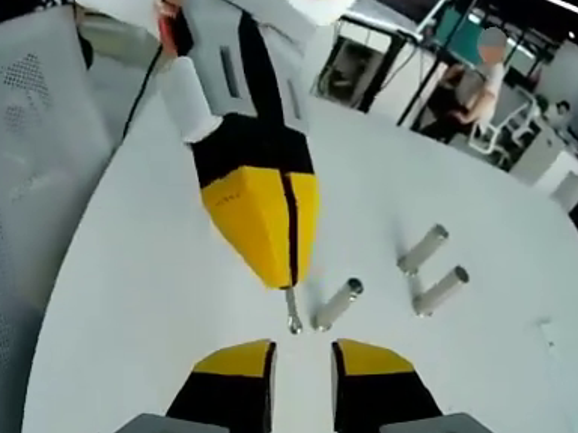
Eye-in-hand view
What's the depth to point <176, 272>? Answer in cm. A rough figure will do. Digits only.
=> 24
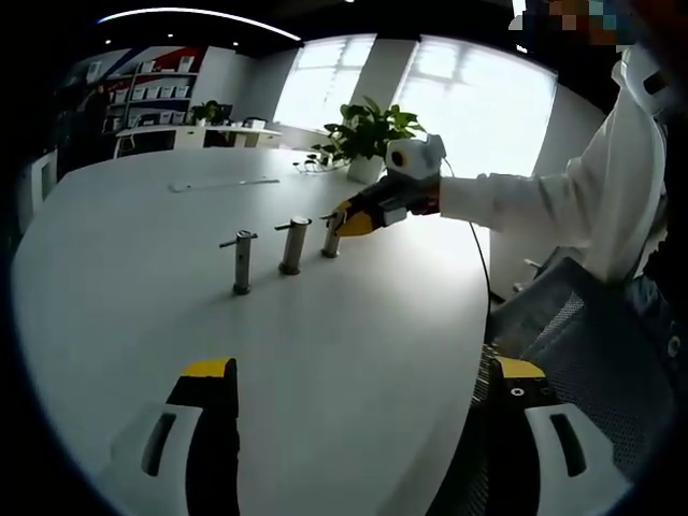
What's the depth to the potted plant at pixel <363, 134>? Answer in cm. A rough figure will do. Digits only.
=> 77
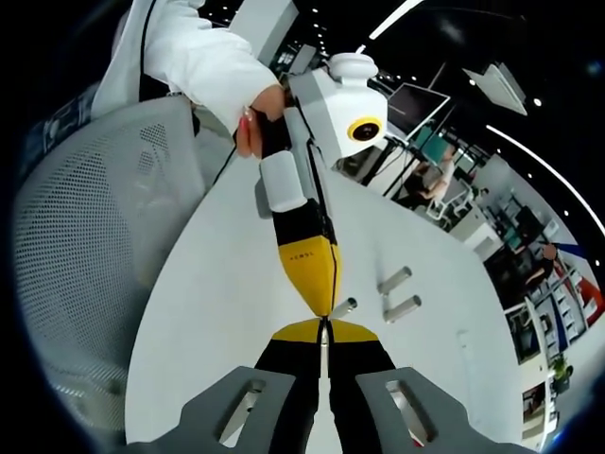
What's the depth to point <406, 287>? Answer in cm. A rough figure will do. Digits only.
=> 36
